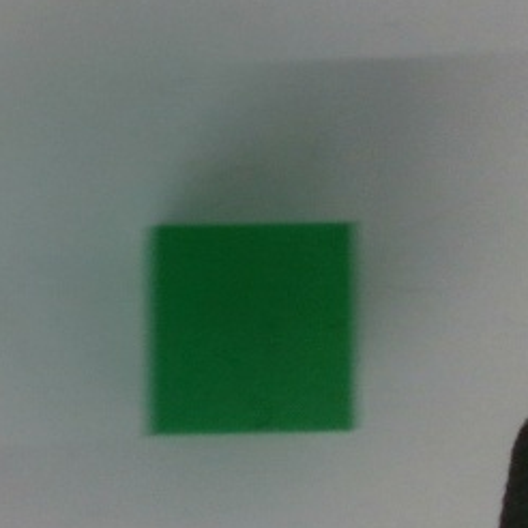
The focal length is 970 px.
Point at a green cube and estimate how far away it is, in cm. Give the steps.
Pixel: (252, 316)
Edge pixels: (153, 328), (350, 328)
Size in pixels = 350 - 153 = 197 px
Real size ≈ 5.0 cm
Distance = focal length * real size / size in pixels = 970 * 5.0 / 197 = 24.6 cm
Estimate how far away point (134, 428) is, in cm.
27.5
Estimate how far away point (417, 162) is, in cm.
27.9
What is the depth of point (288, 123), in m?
0.278
